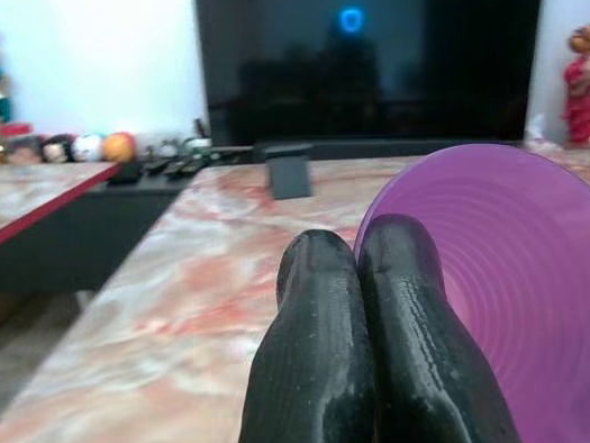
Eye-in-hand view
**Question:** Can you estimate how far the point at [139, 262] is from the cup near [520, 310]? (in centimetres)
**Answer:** They're about 47.0 centimetres apart.

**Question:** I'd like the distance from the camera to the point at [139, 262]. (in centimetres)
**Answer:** 53.7 centimetres, roughly.

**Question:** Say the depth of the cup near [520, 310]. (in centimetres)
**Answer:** Close to 13.8 centimetres.

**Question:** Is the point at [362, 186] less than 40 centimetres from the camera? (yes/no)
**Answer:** No.

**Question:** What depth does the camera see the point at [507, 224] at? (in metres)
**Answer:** Close to 0.136 metres.

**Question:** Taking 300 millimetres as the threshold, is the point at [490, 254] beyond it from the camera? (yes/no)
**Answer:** No.

